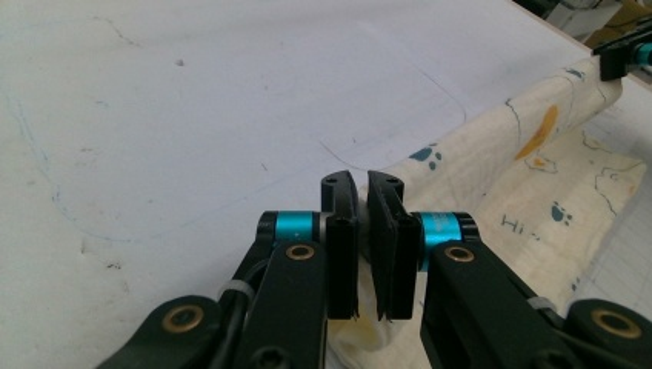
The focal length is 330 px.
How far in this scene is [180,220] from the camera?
153 millimetres

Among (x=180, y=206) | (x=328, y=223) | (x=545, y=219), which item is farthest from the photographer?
(x=545, y=219)

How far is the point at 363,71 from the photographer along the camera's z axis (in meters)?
0.279

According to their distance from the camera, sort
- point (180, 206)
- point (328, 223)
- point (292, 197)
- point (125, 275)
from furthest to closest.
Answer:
point (292, 197) > point (180, 206) > point (125, 275) > point (328, 223)

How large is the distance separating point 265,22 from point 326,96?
0.102 meters

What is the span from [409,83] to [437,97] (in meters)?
0.027

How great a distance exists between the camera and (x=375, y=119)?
0.242 meters

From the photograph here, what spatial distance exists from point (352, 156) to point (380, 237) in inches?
5.01

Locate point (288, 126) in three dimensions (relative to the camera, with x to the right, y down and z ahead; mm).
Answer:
(-23, -36, 212)

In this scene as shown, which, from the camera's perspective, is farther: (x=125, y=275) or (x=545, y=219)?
(x=545, y=219)

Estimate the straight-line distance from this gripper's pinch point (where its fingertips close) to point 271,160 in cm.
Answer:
9.1

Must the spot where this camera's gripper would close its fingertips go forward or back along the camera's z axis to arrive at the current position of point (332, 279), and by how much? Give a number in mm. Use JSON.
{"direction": "back", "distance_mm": 31}

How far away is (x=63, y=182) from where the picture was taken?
15.0 cm

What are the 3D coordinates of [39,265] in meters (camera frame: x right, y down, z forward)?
(-0.109, 0.031, 0.126)

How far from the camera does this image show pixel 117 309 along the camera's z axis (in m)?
0.124

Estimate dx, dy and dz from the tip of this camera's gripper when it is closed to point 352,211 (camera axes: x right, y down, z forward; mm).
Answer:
(-3, 1, -26)

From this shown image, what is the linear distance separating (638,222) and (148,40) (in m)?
0.391

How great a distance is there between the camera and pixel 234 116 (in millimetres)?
205

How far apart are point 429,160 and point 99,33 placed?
0.229m

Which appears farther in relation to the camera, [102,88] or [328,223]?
[102,88]

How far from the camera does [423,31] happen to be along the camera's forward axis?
370 mm

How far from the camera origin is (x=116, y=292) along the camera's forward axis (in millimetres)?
128

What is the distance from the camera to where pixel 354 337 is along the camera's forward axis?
115 mm

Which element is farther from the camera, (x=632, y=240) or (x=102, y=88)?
(x=632, y=240)

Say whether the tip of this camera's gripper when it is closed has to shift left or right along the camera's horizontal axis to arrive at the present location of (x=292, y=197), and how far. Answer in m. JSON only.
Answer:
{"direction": "left", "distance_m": 0.028}

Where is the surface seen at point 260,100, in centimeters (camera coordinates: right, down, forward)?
(-4.2, -5.5, 22.1)

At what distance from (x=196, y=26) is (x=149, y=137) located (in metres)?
0.123
